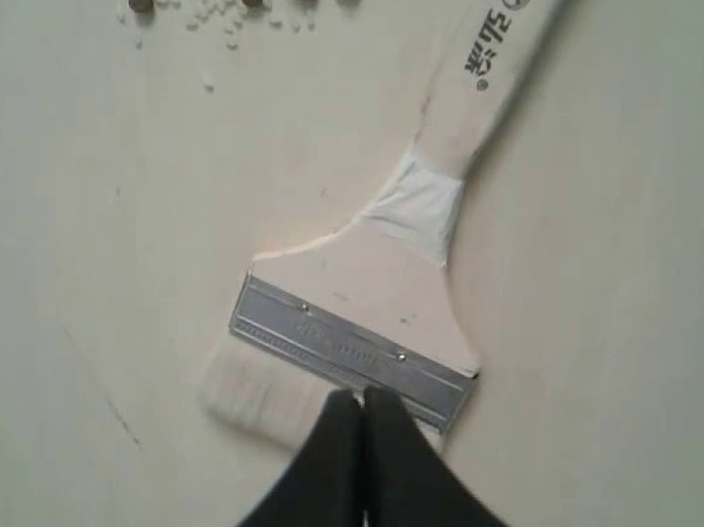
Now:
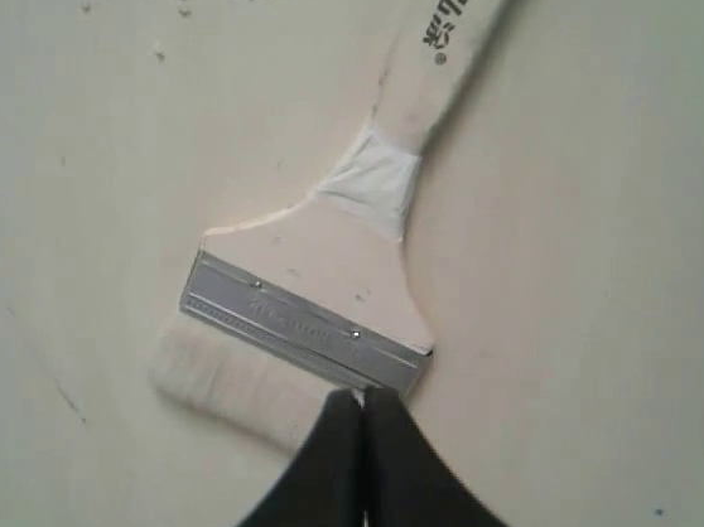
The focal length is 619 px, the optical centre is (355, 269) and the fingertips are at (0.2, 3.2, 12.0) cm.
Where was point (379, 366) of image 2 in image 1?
[425, 388]
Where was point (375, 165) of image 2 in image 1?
[418, 190]
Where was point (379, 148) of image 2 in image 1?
[422, 173]
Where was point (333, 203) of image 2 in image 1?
[378, 228]
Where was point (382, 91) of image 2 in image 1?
[425, 118]
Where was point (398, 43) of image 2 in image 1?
[440, 71]
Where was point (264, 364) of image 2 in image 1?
[311, 387]
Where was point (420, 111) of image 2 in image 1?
[463, 136]
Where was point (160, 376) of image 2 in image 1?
[210, 398]
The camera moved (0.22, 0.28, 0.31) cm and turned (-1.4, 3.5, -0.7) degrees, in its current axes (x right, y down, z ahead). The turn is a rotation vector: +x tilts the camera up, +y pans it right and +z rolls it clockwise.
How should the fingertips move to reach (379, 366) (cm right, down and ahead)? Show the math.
Match in image 1: (425, 388)
Lens distortion: small
With the camera's turn undone = (425, 388) rotated by (1.4, -3.5, 0.7) degrees = (385, 372)
Disparity in x = 385 − 379 = 6 px, too small to triangulate
Estimated depth ≈ 23.0 cm
Right of the camera = (x − centre x) × depth ÷ focal length = (379 − 355) × 23.0 ÷ 619 = 0.9 cm
Down from the camera = (y − centre y) × depth ÷ focal length = (366 − 269) × 23.0 ÷ 619 = 3.6 cm
Offset = (right, down, depth) − fingertips = (0.9, 3.6, 23.0) − (0.2, 3.2, 12.0) = (0.7, 0.4, 11.0) cm
Would the fingertips close on that exact spot? no
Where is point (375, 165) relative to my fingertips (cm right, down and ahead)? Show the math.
Match in image 1: (418, 190)
Lens distortion: small, but the shift is too small to rely on once the turn is undone
Estimated depth ≈ 20.0 cm
Right of the camera = (x − centre x) × depth ÷ focal length = (375 − 355) × 20.0 ÷ 619 = 0.6 cm
Down from the camera = (y − centre y) × depth ÷ focal length = (165 − 269) × 20.0 ÷ 619 = -3.4 cm
Offset = (right, down, depth) − fingertips = (0.6, -3.4, 20.0) − (0.2, 3.2, 12.0) = (0.4, -6.6, 8.0) cm
Would the fingertips close on that exact spot? no
